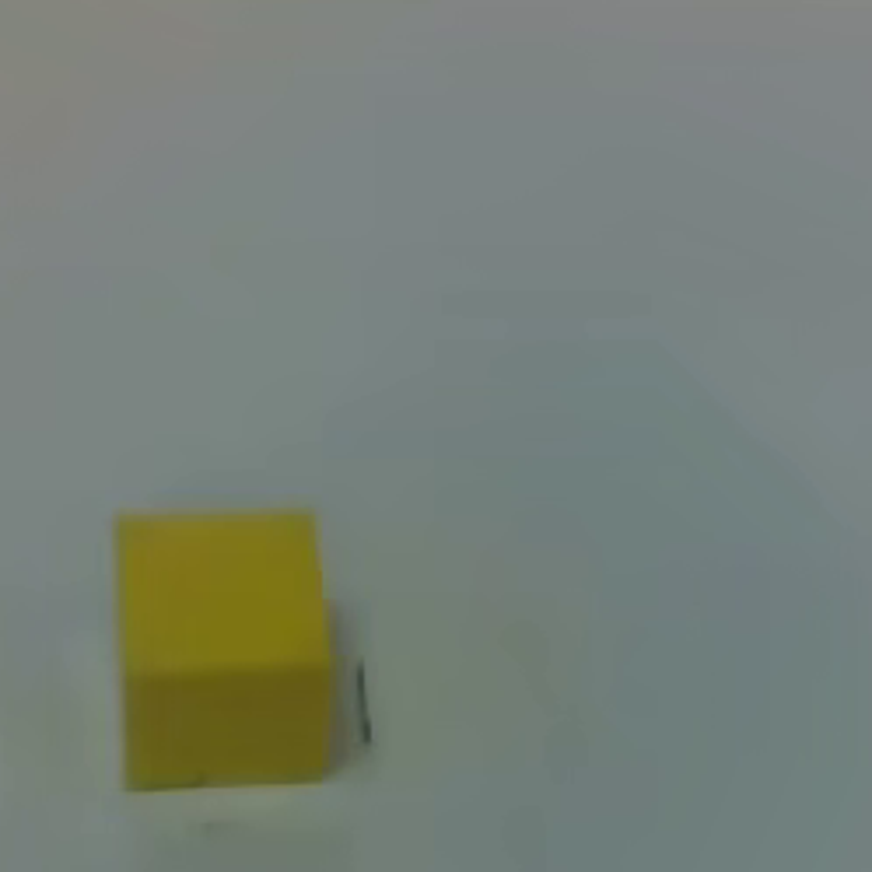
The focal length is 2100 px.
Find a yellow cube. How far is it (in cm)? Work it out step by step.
Position in the image: (218, 590)
Opposite edges: (221, 515), (232, 781)
Size in pixels = √((232 - 221)² + (781 - 515)²) = 266 px
Real size ≈ 5.1 cm
Depth = focal length × real size / size in pixels = 2100 × 5.1 / 266 = 40.3 cm
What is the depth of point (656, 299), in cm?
51.5
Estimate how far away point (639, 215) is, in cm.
53.5
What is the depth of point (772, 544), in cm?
46.7
